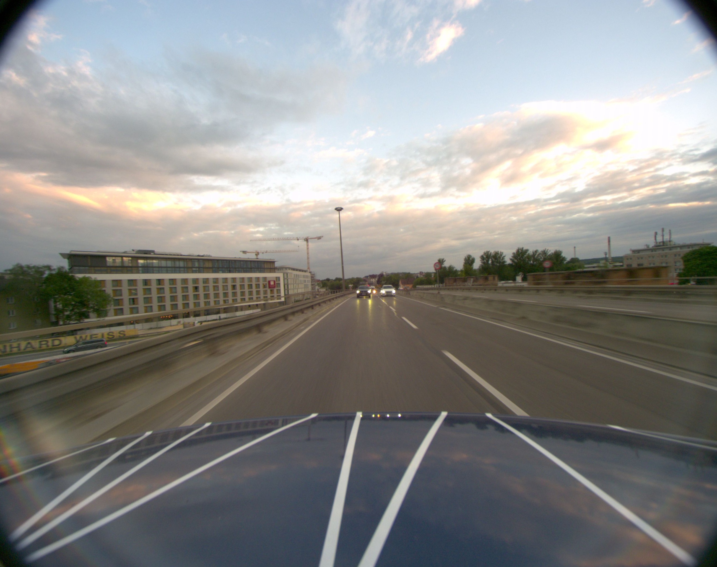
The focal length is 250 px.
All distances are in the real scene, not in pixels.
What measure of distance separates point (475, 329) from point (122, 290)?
103 meters

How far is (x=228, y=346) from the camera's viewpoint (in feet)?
19.3

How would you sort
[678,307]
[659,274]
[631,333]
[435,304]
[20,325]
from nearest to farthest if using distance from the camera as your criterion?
[631,333], [678,307], [435,304], [659,274], [20,325]

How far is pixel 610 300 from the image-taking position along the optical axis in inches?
589

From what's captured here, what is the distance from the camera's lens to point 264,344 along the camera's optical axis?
6566 millimetres

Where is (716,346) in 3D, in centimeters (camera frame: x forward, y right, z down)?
(415, 588, 98)

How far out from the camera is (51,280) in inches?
2331

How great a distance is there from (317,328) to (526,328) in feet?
23.9

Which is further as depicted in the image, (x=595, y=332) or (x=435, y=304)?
(x=435, y=304)

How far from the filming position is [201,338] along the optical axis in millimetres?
4751

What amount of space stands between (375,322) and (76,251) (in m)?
102

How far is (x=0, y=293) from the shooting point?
53.1m

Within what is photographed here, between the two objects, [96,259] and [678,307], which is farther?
[96,259]

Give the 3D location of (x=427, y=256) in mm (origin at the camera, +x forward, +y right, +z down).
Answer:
(20948, 5623, -2442)

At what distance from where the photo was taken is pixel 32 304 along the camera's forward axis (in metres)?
58.3

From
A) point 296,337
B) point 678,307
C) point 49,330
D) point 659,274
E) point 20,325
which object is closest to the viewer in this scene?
point 296,337

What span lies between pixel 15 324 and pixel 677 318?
98444 millimetres

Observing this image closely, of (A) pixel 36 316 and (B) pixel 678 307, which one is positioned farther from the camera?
(A) pixel 36 316

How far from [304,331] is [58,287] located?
256 feet

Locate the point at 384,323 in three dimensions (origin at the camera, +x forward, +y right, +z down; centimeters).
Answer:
(1060, 102, 156)

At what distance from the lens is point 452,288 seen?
45.1m

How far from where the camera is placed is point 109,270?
250 ft

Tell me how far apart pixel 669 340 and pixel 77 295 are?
288 ft
